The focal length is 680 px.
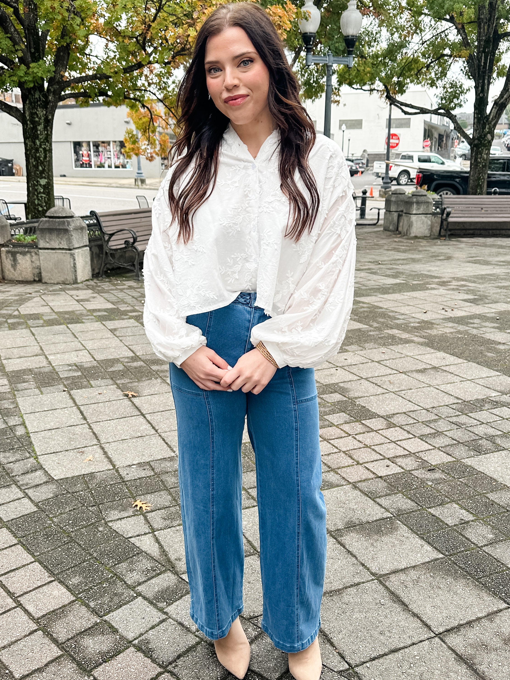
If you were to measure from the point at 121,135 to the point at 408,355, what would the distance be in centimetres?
4287

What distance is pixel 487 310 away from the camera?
26.2 feet

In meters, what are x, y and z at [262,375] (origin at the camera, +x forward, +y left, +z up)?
(1.97, -0.02, -0.10)

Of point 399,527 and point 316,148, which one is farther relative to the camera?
point 399,527

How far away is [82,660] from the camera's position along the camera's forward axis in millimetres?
2405

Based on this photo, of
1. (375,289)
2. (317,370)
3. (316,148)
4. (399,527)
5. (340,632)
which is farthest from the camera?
(375,289)

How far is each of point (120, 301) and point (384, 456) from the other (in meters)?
4.89

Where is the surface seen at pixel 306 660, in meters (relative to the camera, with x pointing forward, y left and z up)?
(2.30, -0.18, -1.10)

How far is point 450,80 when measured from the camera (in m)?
17.3

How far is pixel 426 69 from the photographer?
17.1 metres

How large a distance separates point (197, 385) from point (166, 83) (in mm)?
10730

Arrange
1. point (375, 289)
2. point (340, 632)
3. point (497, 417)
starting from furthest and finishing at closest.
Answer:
1. point (375, 289)
2. point (497, 417)
3. point (340, 632)

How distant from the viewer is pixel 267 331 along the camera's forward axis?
6.45 ft

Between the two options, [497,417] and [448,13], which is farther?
[448,13]

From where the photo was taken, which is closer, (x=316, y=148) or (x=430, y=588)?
(x=316, y=148)

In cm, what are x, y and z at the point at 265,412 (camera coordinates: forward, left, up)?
(210, -3, -23)

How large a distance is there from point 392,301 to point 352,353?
245 centimetres

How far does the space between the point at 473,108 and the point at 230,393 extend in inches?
653

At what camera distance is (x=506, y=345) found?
6532 mm

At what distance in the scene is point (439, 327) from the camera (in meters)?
7.22

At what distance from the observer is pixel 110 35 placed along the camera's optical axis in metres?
10.2

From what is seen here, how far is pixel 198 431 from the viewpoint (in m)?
2.13

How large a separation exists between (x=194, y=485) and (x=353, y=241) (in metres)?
0.92
